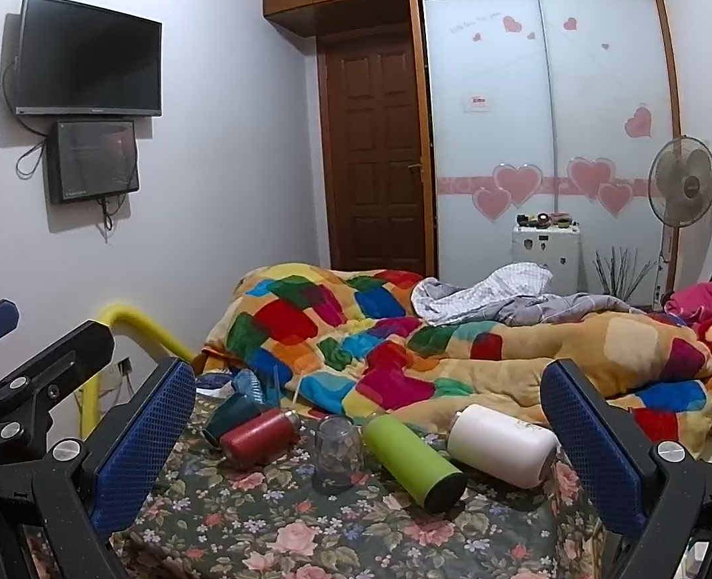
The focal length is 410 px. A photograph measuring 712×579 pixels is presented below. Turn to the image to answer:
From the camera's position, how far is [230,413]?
61.5cm

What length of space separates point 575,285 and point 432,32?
1648 mm

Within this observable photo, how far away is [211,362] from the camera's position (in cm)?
115.6

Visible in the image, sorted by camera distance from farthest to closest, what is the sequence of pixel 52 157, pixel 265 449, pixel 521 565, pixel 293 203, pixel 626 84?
pixel 293 203
pixel 626 84
pixel 52 157
pixel 265 449
pixel 521 565

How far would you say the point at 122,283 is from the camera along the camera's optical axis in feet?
4.978

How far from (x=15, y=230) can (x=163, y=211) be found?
77.2 centimetres

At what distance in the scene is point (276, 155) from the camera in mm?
2667

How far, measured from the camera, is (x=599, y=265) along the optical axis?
208.7cm

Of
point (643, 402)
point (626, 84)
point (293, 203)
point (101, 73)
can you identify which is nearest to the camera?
point (643, 402)

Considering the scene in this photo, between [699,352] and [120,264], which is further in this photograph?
[120,264]

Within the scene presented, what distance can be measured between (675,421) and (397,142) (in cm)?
271.6

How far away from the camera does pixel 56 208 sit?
1.176 m

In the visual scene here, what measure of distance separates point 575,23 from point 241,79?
2025 mm

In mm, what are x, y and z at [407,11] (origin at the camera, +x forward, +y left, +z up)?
(2347, -347, 1895)

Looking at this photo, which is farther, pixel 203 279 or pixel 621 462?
pixel 203 279

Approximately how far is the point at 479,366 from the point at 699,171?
1.495 m

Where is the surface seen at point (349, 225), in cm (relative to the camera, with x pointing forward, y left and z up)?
(325.9, 5.1, 51.0)

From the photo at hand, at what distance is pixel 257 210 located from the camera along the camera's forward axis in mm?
2490

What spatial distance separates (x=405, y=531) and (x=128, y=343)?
1.519 metres

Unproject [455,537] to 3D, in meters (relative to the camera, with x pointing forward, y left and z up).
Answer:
(0.419, -0.115, -0.299)

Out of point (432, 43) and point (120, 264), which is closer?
point (120, 264)

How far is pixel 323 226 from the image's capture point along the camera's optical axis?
3.329 meters

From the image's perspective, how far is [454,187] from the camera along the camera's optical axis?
230.2 centimetres
